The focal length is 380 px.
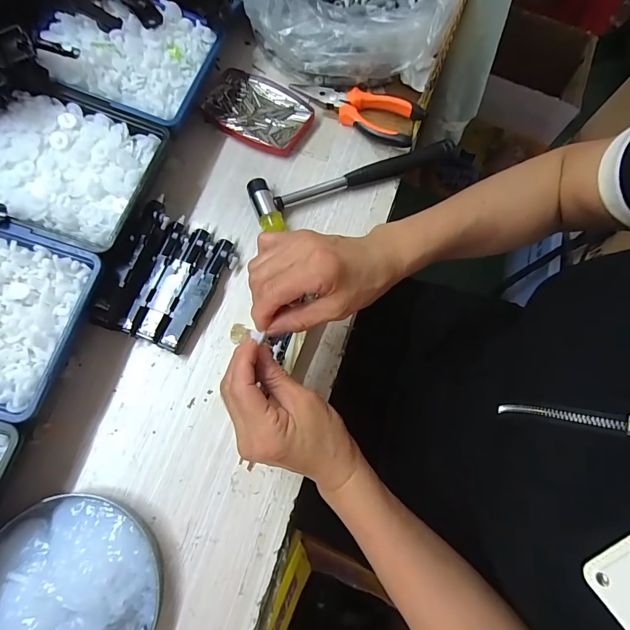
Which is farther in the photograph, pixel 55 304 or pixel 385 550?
pixel 55 304

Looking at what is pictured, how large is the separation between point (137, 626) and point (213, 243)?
32.8 centimetres

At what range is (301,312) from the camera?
26.4 centimetres

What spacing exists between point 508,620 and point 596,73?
1.72 meters

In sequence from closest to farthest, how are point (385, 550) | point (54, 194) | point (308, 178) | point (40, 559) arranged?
point (385, 550), point (40, 559), point (54, 194), point (308, 178)

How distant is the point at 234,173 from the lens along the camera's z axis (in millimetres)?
425

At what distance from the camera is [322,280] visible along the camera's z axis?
0.803ft

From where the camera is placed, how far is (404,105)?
1.377ft

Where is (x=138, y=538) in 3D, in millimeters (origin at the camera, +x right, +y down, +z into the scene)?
(-138, 175, 299)

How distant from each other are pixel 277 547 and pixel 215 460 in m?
0.09

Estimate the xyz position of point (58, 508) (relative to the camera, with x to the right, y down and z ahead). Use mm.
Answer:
(-209, 157, 311)

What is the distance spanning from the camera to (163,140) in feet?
1.18

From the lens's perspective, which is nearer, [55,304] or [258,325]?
[258,325]

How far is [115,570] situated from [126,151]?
1.171 ft

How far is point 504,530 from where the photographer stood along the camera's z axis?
26.7cm

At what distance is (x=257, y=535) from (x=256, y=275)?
0.22 m

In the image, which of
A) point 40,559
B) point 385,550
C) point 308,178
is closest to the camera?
point 385,550

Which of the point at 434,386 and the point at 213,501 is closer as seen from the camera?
the point at 213,501

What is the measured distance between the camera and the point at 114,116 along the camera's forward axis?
14.23 inches

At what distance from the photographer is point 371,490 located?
10.51 inches

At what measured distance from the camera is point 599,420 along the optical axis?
0.20m

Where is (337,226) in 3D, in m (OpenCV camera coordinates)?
(0.024, -0.094, 0.404)

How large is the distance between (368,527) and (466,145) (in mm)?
986
